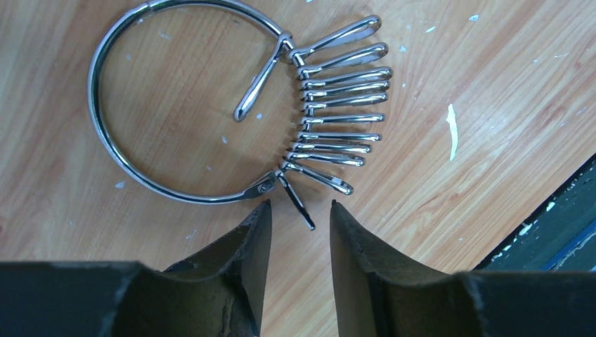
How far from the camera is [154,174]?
129 millimetres

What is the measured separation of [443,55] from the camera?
136 mm

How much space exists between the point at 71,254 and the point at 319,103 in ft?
0.43

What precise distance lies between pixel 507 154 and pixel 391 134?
0.08 metres

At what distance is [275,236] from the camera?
163 millimetres

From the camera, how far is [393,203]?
6.81 inches

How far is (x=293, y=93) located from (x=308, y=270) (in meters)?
0.11

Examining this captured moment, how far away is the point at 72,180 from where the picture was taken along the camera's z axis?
0.398 feet

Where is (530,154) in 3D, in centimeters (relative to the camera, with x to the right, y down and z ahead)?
(13.8, -1.0, 18.3)

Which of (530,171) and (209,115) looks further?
(530,171)

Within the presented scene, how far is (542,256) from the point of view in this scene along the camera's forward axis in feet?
0.80

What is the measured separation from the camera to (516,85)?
15.5 cm

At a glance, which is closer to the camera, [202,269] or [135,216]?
[202,269]

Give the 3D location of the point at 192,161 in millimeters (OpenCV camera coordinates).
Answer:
(-48, -4, 130)

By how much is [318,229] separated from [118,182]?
9.9 centimetres

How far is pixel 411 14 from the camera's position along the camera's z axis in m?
0.12

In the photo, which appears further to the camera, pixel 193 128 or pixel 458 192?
pixel 458 192
